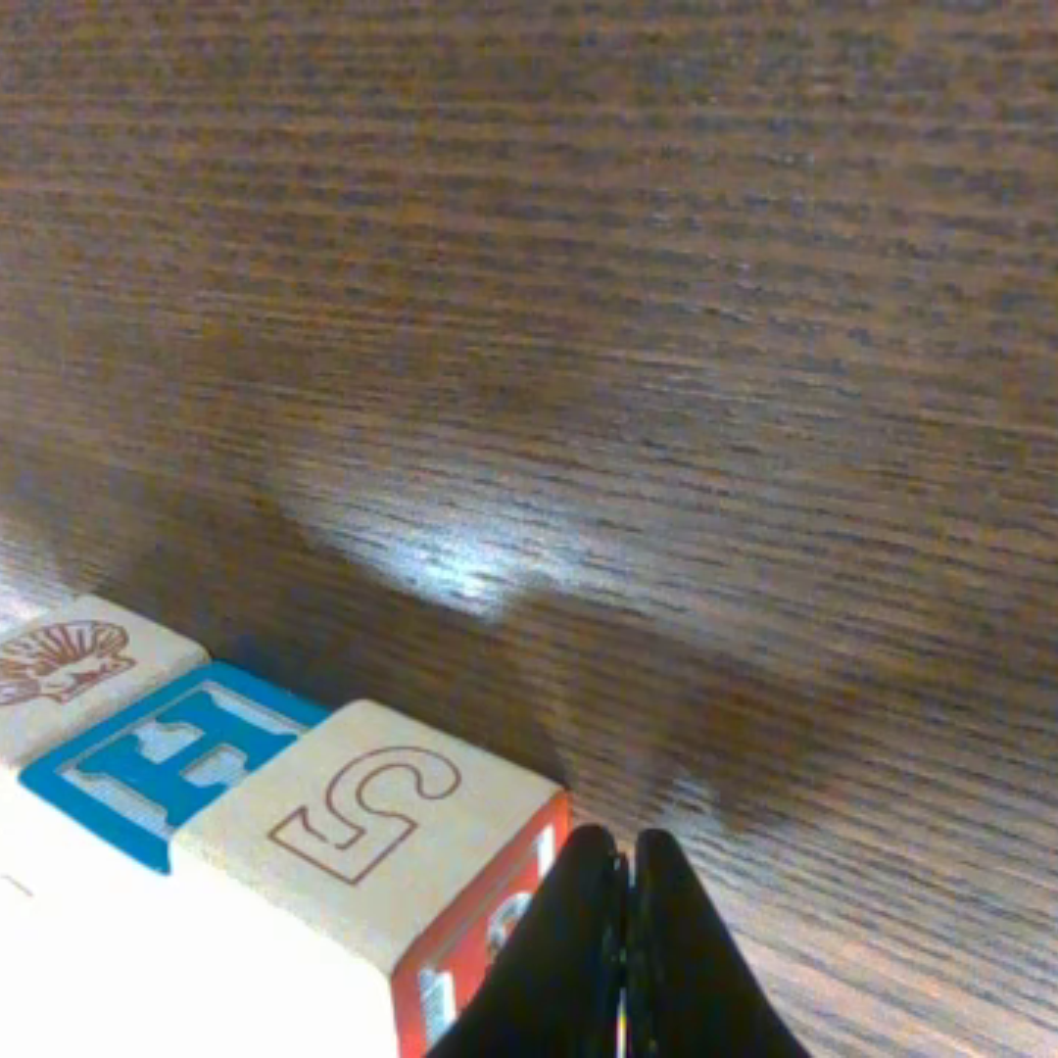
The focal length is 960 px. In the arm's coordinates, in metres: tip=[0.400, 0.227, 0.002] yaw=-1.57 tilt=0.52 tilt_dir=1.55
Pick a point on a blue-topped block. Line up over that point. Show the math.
Blue-topped block: at (145, 765)
Spot straight below the gripper: (660, 819)
Gap right in the image ≈ -0.060 m
Gap up in the image ≈ -0.003 m
Image right, in the arm's axes = (cos(yaw), sin(yaw)) = (cos(-1.57), sin(-1.57)) = (0.001, -1.000)
Image up, in the arm's axes = (-sin(yaw), cos(yaw)) = (1.000, 0.001)
Move = gap right × image right + gap up × image up = -0.060 × (0.001, -1.000) + (-0.003) × (1.000, 0.001) = (-0.003, 0.060) m
New position = tip + move = (0.400, 0.227) + (-0.003, 0.060) = (0.397, 0.287) m
Length of the move = √((-0.003)² + 0.060²) = 0.060 m
Lined up before moving (within 0.02 m)? 0.060 ≥ 0.02, so no
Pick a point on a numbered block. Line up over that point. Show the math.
Numbered block: at (362, 865)
Spot straight below the gripper: (660, 819)
Gap right in the image ≈ -0.023 m
Gap up in the image ≈ 0.001 m
Image right, in the arm's axes = (cos(yaw), sin(yaw)) = (cos(-1.57), sin(-1.57)) = (0.001, -1.000)
Image up, in the arm's axes = (-sin(yaw), cos(yaw)) = (1.000, 0.001)
Move = gap right × image right + gap up × image up = -0.023 × (0.001, -1.000) + 0.001 × (1.000, 0.001) = (0.001, 0.023) m
New position = tip + move = (0.400, 0.227) + (0.001, 0.023) = (0.401, 0.250) m
Length of the move = √(0.001² + 0.023²) = 0.023 m
Lined up before moving (within 0.02 m)? 0.023 ≥ 0.02, so no
